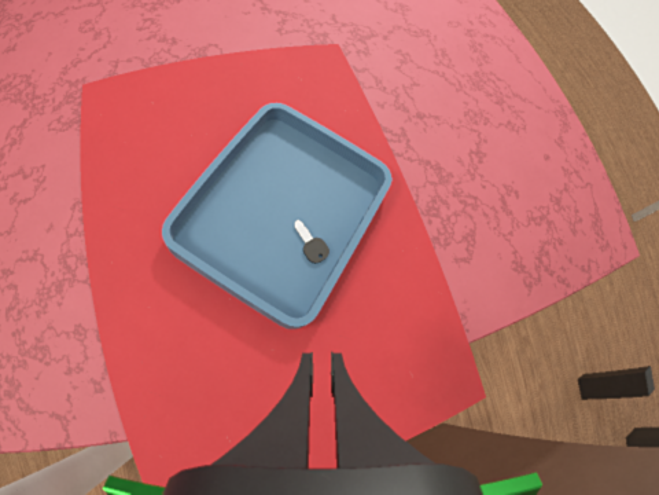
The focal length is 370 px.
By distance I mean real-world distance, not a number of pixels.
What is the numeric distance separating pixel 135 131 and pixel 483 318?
0.376m

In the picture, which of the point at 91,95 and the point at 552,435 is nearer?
the point at 91,95

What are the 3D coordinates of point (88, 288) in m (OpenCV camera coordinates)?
(-0.194, 0.033, 0.250)

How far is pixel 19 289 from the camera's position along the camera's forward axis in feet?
0.760

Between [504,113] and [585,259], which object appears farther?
[504,113]

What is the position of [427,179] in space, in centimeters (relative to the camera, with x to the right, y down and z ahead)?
(10.0, -6.9, 36.1)

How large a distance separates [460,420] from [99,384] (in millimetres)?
1237

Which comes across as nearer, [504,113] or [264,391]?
[264,391]

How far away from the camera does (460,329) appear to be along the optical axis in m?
0.314

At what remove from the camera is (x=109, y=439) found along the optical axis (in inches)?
8.57

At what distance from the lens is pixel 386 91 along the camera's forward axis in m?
0.389

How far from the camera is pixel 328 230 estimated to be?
0.310 metres

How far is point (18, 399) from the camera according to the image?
0.668 ft

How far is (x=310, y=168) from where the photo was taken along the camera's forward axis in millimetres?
326

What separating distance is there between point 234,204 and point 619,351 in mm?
2060

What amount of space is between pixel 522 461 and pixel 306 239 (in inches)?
28.56

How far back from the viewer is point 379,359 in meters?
0.288
